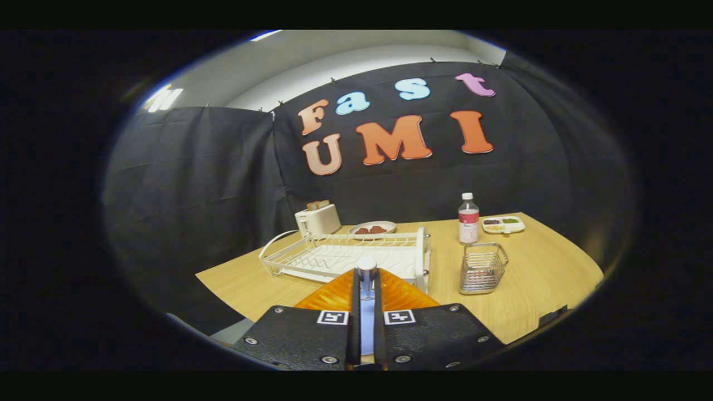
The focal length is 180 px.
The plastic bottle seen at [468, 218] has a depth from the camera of 44.1 centimetres.
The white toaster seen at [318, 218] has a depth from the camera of 73.4 centimetres.
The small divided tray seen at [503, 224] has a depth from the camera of 50.1 centimetres.
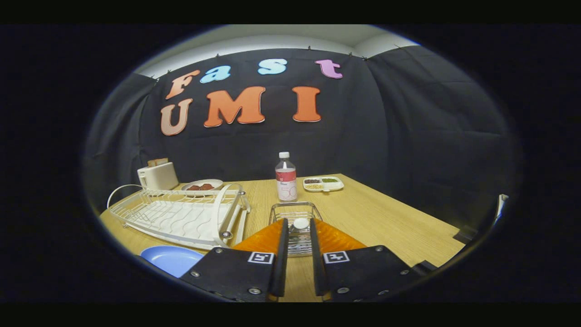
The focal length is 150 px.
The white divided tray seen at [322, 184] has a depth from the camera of 57.0 centimetres.
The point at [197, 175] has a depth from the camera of 66.8 centimetres.
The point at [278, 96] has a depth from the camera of 65.9 centimetres.
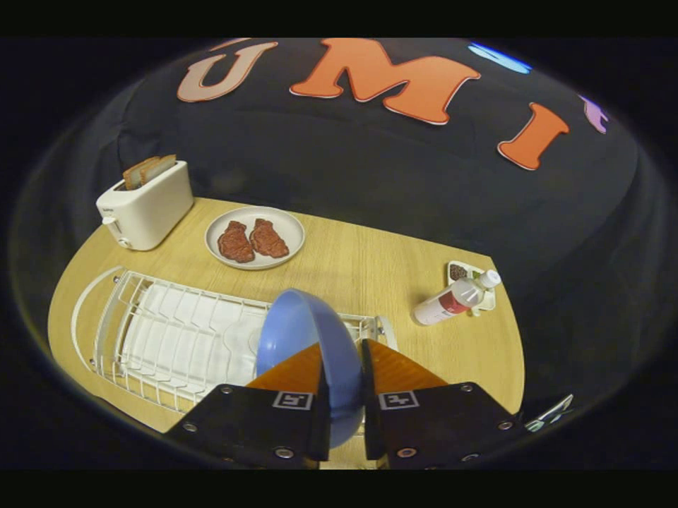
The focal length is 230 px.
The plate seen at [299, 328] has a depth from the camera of 21.6 centimetres.
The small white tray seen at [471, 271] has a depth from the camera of 51.1 centimetres.
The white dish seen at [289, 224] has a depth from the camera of 47.0 centimetres.
